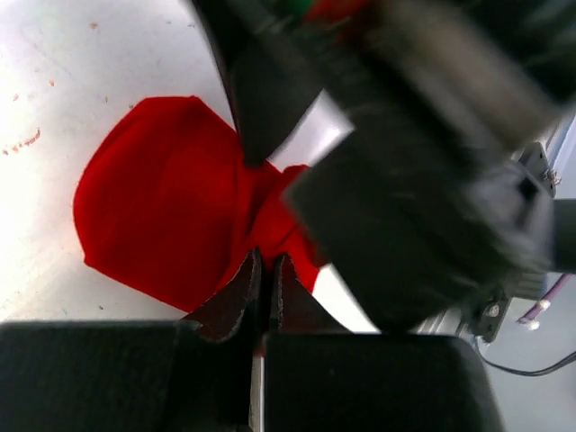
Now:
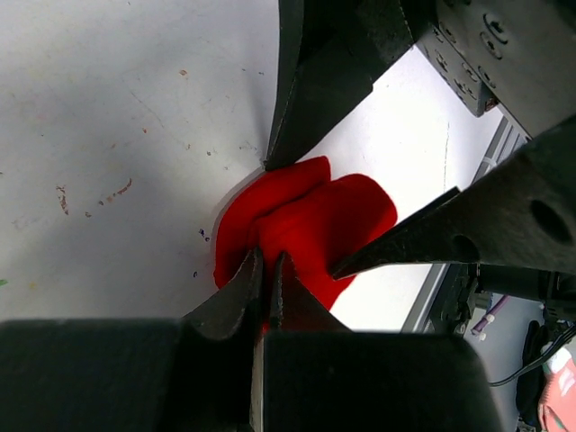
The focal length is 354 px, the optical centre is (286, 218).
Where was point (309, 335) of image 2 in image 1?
on the gripper
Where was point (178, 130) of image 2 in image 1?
[92, 83]
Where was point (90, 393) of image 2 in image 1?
on the gripper
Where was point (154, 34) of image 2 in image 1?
out of view
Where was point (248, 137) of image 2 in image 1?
[180, 91]
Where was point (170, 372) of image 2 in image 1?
on the gripper
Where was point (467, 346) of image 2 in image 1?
on the gripper
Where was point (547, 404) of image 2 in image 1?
out of view
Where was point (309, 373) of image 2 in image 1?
on the gripper
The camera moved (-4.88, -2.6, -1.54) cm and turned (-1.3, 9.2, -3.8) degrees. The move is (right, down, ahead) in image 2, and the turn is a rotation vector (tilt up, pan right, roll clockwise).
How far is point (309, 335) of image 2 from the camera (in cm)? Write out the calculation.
In image 1: it moves with the camera, so can't triangulate
Depth by eye ≈ 3.2 cm
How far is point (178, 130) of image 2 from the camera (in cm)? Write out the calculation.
In image 1: (92, 83)
Lens distortion: small
Corrected for the turn = (92, 83) rotated by (1.3, -9.2, 3.8) degrees = (19, 42)
Parallax in x = 19 − 178 = -159 px
Pixels from centre = 19 − 286 = -267 px
Depth = (focal length × move right − pixels from centre × move ahead) ÷ parallax = (354 × (-4.88) − (-267) × (-1.54)) ÷ (-159) = (-1727.52 − 411.18) ÷ (-159) = -2138.7 ÷ (-159) = 13.5 cm
